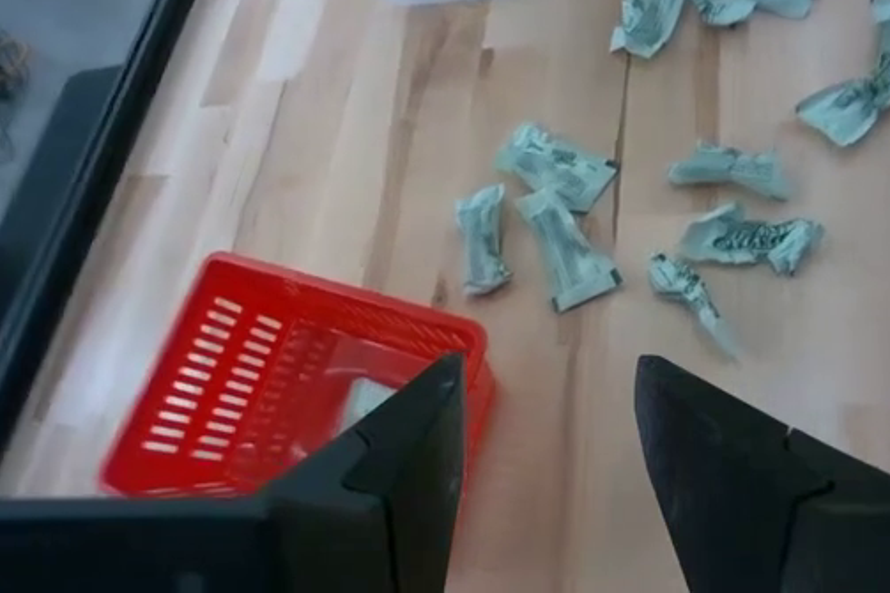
If the robot turned its wrist camera as little as possible so that the red basket seen at <280, 335> just slipped out of view, would it turn left or right?

right

Is the right half of the image free of the pale green-and-white packet seen at <843, 108>?

no

